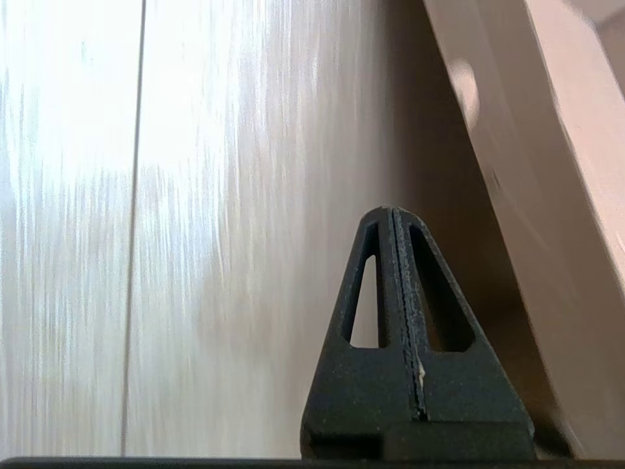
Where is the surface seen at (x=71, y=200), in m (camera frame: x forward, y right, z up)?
(0.156, -0.084, 0.012)

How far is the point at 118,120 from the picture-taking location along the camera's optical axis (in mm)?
166

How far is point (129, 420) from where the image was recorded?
6.57 inches

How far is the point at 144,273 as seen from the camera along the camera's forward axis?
172 mm

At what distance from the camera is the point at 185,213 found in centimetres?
18.3

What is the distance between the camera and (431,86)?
1.011 feet

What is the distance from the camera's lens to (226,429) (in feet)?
0.636

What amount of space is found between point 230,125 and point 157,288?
79mm

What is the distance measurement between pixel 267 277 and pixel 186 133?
7.5cm

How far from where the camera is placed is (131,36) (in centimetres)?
16.9

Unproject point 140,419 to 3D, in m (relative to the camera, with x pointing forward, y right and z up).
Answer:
(0.170, -0.067, -0.072)

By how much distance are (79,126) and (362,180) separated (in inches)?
5.95

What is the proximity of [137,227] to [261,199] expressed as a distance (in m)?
0.059

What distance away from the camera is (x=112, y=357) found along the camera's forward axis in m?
0.164

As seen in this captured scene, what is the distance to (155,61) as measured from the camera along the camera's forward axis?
17.5cm

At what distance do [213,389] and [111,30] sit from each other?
0.150 metres

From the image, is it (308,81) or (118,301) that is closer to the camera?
(118,301)

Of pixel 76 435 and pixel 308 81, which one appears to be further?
pixel 308 81

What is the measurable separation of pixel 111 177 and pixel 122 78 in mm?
38

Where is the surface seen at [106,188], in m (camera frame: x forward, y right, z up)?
(0.163, -0.075, 0.017)
